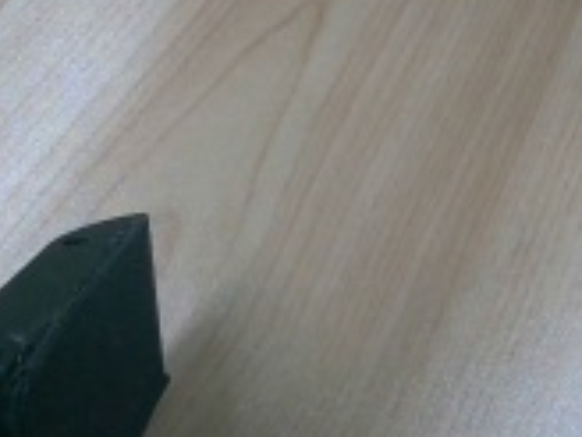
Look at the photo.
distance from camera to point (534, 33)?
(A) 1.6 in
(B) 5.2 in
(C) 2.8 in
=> (B)
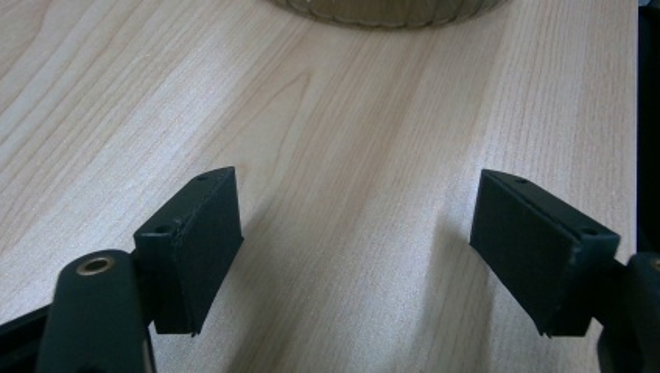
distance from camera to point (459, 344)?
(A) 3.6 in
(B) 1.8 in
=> (A)
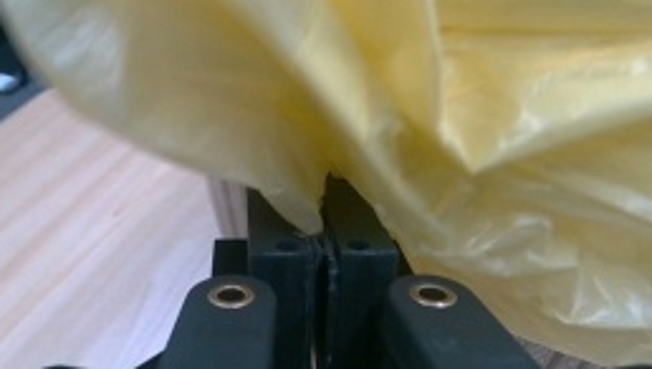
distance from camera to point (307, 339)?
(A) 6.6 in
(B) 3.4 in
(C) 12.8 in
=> (B)
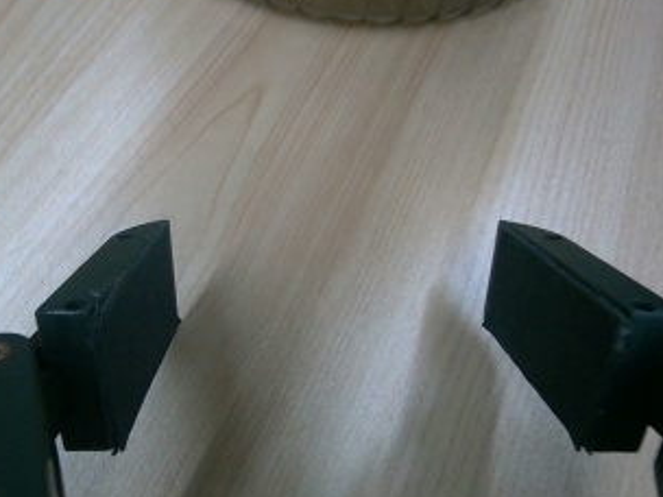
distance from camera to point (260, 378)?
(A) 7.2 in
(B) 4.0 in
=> (B)
